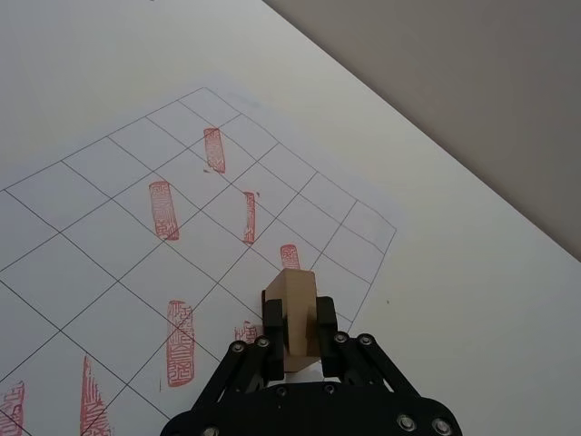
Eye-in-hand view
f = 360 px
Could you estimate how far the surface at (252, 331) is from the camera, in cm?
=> roughly 19.0cm
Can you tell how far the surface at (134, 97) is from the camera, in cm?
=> roughly 24.7cm
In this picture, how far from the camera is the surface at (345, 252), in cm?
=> roughly 24.2cm
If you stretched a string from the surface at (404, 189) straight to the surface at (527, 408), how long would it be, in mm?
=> roughly 174mm
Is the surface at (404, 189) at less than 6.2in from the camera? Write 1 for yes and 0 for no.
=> 0
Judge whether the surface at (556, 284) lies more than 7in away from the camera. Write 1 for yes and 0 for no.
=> 1
